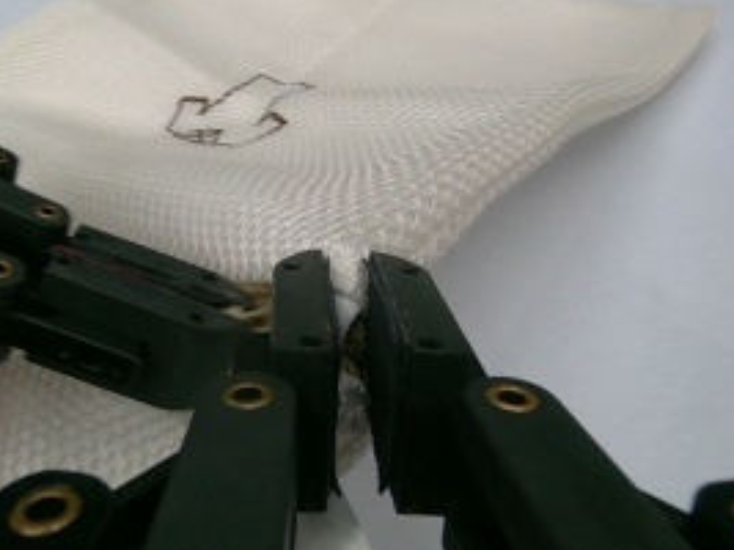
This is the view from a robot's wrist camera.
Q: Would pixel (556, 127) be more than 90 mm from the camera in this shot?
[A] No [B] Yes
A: [B]
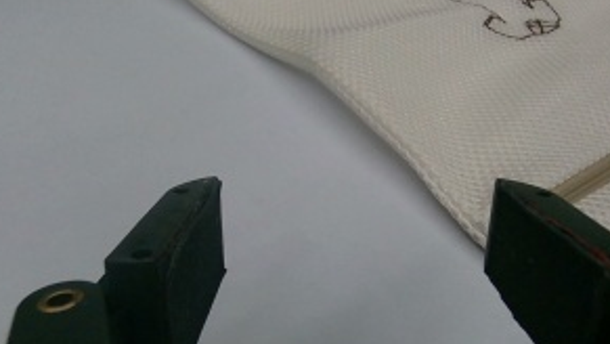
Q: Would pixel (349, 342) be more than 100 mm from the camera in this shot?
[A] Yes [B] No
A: [A]
